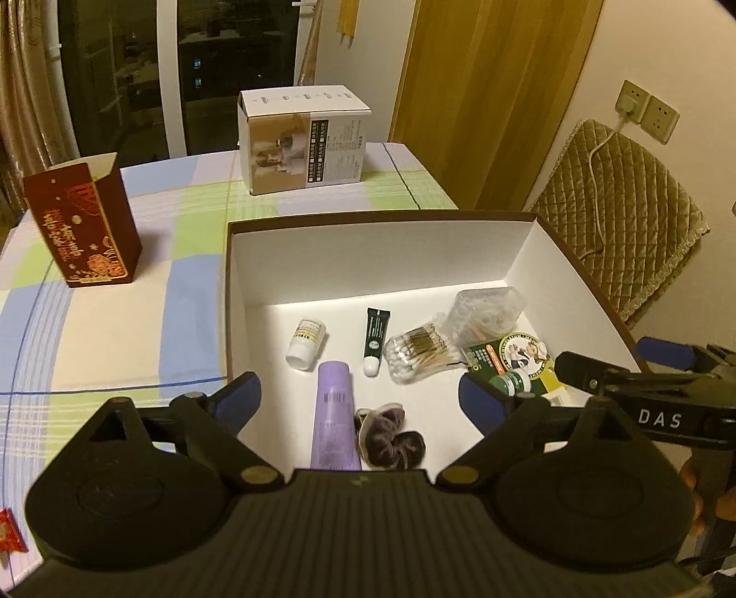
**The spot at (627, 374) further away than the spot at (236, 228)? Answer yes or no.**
No.

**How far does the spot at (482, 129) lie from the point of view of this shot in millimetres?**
Approx. 712 millimeters.

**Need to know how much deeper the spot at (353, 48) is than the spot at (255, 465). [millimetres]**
Approx. 702 millimeters.

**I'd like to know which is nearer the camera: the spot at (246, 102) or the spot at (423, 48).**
The spot at (246, 102).

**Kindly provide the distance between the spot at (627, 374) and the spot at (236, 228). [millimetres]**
Approx. 299 millimeters.

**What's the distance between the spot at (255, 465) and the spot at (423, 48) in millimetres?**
Approx. 702 millimeters.

